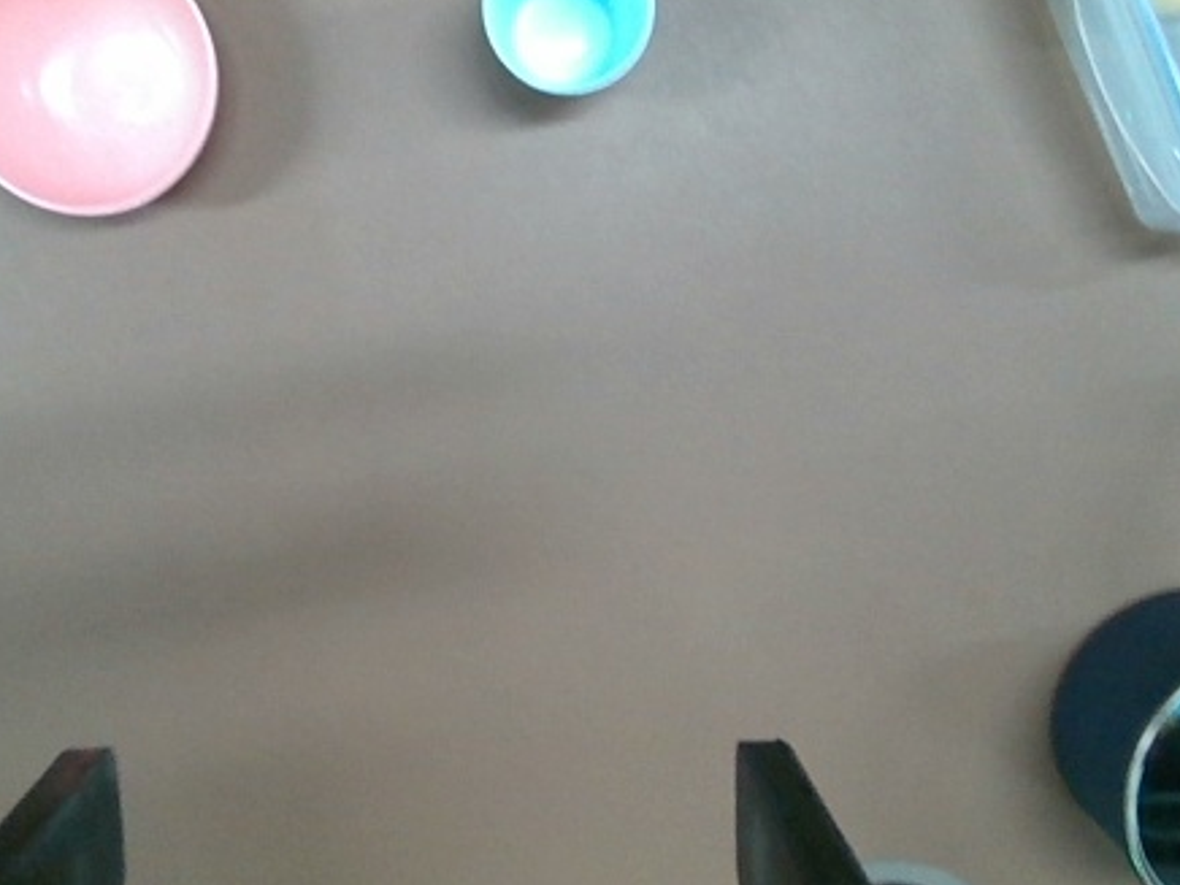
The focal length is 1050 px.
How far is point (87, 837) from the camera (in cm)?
13.8
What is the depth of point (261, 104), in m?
0.56
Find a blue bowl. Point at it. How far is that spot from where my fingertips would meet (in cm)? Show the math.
Where the fingertips would meet: pixel (433, 756), depth ≈ 16.4 cm
Blue bowl: pixel (569, 6), depth ≈ 54.7 cm
Forward = object depth - fingertip depth = 54.7 - 16.4 = 38.3 cm
Right of the fingertips ≈ 4.6 cm
Down from the fingertips ≈ -25.3 cm
Straight-line distance = √(forward² + right² + down²) = √(38.3² + 4.6² + (-25.3)²) = 46.1 cm
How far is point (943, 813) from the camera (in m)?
0.61
